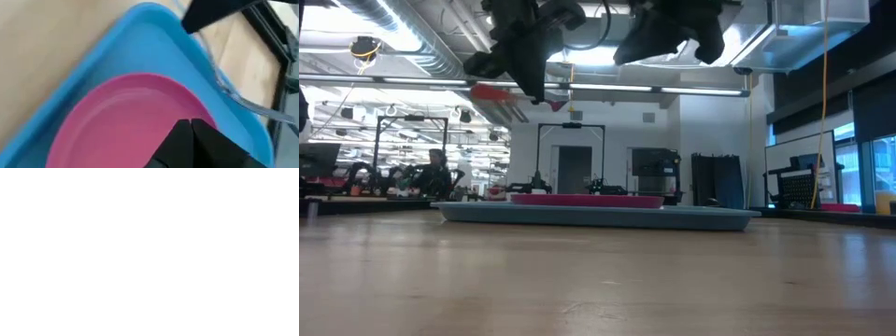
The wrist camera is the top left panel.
The plate at x=115, y=134 has a depth from the camera of 12 in.
Measured in 3D, the distance from the plate at x=115, y=134 to the spot at pixel x=220, y=28 is 12 in.
From the viewpoint of this photo, the spot at pixel x=166, y=121 is 14 in away.
In the real scene, the spot at pixel x=42, y=163 and the spot at pixel x=190, y=110 are separated by 8 in, point to point.
The estimated depth of the spot at pixel x=26, y=143 from the camera is 10 in.
In camera coordinates, the spot at pixel x=190, y=110 has a depth of 15 in.
Of the spot at pixel x=262, y=167 and the spot at pixel x=54, y=1, the lower depth value goes to the spot at pixel x=262, y=167.
